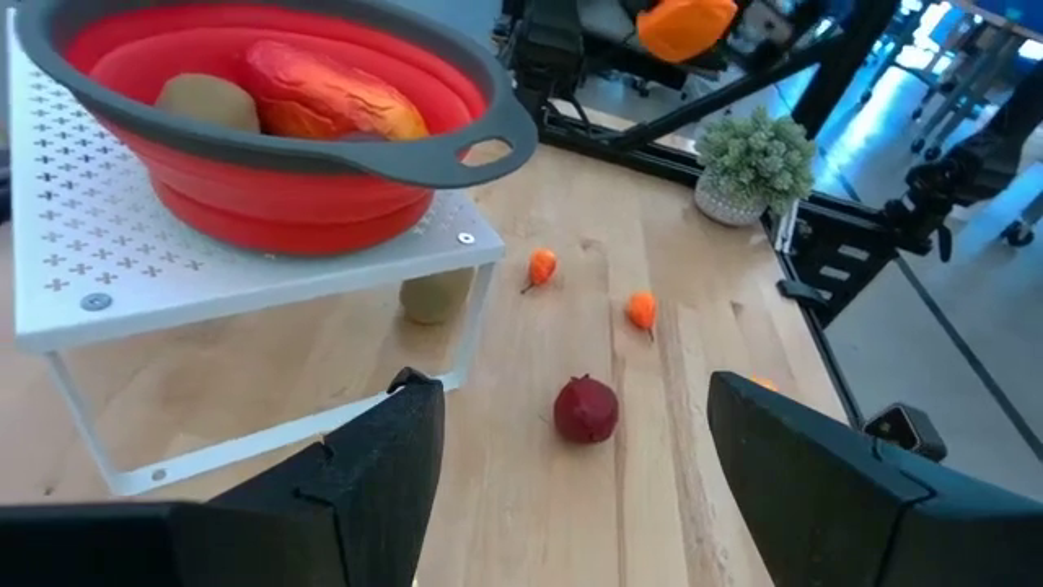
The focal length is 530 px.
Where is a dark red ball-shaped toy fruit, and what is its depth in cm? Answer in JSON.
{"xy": [584, 405], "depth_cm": 36.6}
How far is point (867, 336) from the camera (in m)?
2.178
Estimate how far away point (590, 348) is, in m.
0.462
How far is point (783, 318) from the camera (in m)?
0.575
